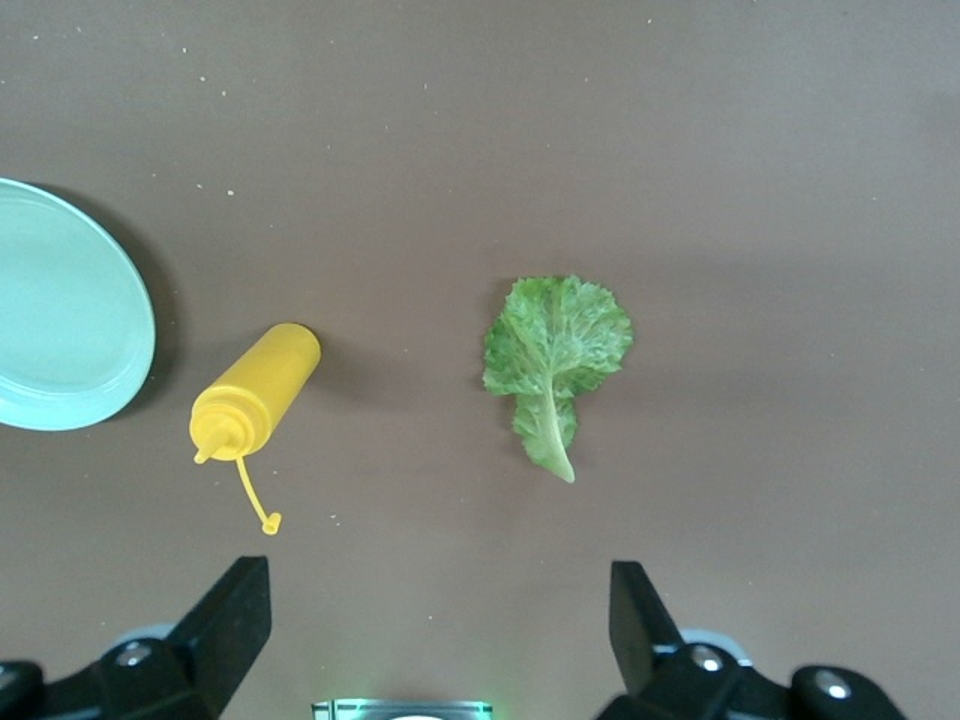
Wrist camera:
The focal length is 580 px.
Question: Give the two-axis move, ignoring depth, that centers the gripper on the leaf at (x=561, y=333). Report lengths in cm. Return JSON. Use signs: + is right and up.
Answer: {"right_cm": 7.6, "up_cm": 4.8}

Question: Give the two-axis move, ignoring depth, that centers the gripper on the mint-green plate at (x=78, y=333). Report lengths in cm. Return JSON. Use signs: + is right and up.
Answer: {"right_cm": -31.3, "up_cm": 4.8}

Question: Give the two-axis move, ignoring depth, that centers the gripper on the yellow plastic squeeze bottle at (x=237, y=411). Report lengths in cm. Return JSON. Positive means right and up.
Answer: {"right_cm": -12.7, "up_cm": 1.3}

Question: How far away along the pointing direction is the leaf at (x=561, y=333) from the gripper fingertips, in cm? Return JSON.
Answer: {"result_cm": 30.4}

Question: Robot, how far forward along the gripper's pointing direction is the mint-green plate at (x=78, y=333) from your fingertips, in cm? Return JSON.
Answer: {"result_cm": 31.1}

